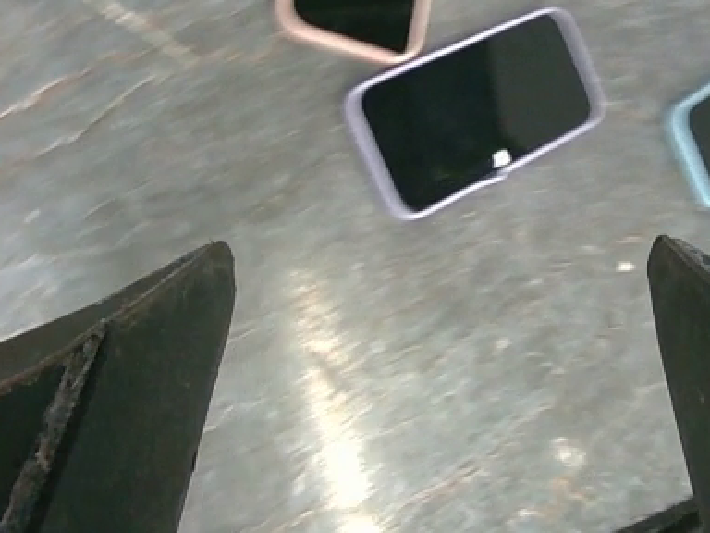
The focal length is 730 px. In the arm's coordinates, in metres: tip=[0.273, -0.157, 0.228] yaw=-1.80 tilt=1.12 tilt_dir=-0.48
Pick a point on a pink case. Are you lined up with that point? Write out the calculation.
Pink case: pixel (293, 23)
Spot straight below the gripper: (234, 284)
Offset right in the picture ≈ 0.019 m
Offset up in the picture ≈ 0.126 m
Picture right, in the arm's axes = (cos(yaw), sin(yaw)) = (cos(-1.80), sin(-1.80)) = (-0.227, -0.974)
Picture up, in the arm's axes = (-sin(yaw), cos(yaw)) = (0.974, -0.227)
Move = offset right × picture right + offset up × picture up = 0.019 × (-0.227, -0.974) + 0.126 × (0.974, -0.227) = (0.118, -0.047) m
Goal = tip + move = (0.273, -0.157) + (0.118, -0.047) = (0.391, -0.204) m
Distance to move = √(0.118² + (-0.047)²) = 0.127 m
Lined up (within 0.02 m)? 0.127 ≥ 0.02, so no
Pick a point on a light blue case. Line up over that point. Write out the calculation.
Light blue case: pixel (679, 119)
Spot straight below the gripper: (234, 284)
Offset right in the picture ≈ 0.273 m
Offset up in the picture ≈ 0.107 m
Picture right, in the arm's axes = (cos(yaw), sin(yaw)) = (cos(-1.80), sin(-1.80)) = (-0.227, -0.974)
Picture up, in the arm's axes = (-sin(yaw), cos(yaw)) = (0.974, -0.227)
Move = offset right × picture right + offset up × picture up = 0.273 × (-0.227, -0.974) + 0.107 × (0.974, -0.227) = (0.042, -0.290) m
Goal = tip + move = (0.273, -0.157) + (0.042, -0.290) = (0.315, -0.447) m
Distance to move = √(0.042² + (-0.290)²) = 0.293 m
Lined up before moving (within 0.02 m)? 0.293 ≥ 0.02, so no
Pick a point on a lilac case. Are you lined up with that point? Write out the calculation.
Lilac case: pixel (572, 36)
Spot straight below the gripper: (234, 284)
Offset right in the picture ≈ 0.187 m
Offset up in the picture ≈ 0.148 m
Picture right, in the arm's axes = (cos(yaw), sin(yaw)) = (cos(-1.80), sin(-1.80)) = (-0.227, -0.974)
Picture up, in the arm's axes = (-sin(yaw), cos(yaw)) = (0.974, -0.227)
Move = offset right × picture right + offset up × picture up = 0.187 × (-0.227, -0.974) + 0.148 × (0.974, -0.227) = (0.102, -0.216) m
Goal = tip + move = (0.273, -0.157) + (0.102, -0.216) = (0.375, -0.373) m
Distance to move = √(0.102² + (-0.216)²) = 0.239 m
Lined up (within 0.02 m)? 0.239 ≥ 0.02, so no
